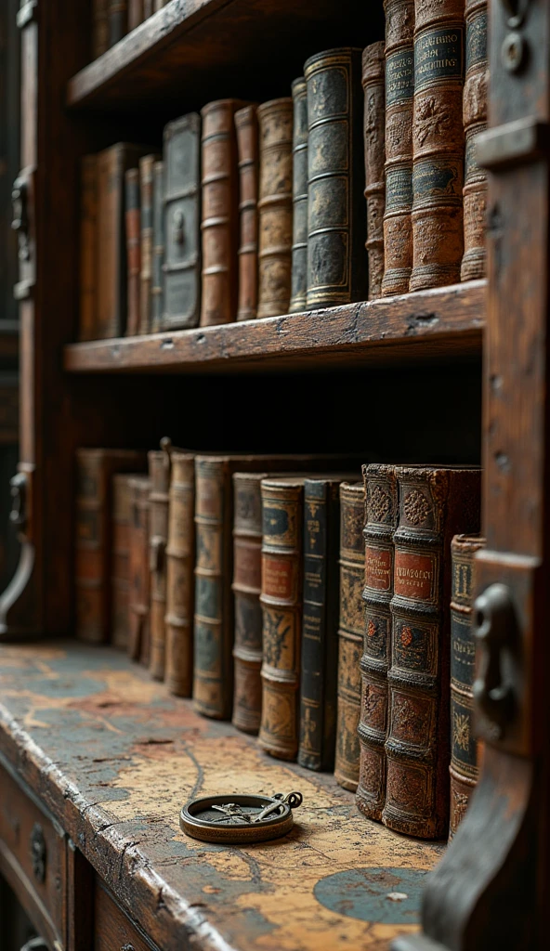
Distance between the leather-bound book seen at x=425, y=645 and the book spine seen at x=377, y=635 please
Report lengths in feet. 0.2 feet
need distance the point at x=485, y=696 to the point at x=359, y=29
Report lengths in feet. 2.2 feet
I need to know which is nearer the camera, the book spine seen at x=377, y=635 or the point at x=485, y=696. the point at x=485, y=696
I need to know if the leather-bound book seen at x=425, y=645 is closer than 2.8 feet to the camera. no
Estimate, in the real 3D scene, the distance from the point at x=177, y=31 to the point at x=243, y=485. Report lengths in feet. 1.4 feet
Compute the depth of the point at x=243, y=485 in camera coordinates. Report lengths in feet. 4.5 feet
From this vantage point, how far off is the point at x=359, y=29? Report lengths in feet. 4.5 feet
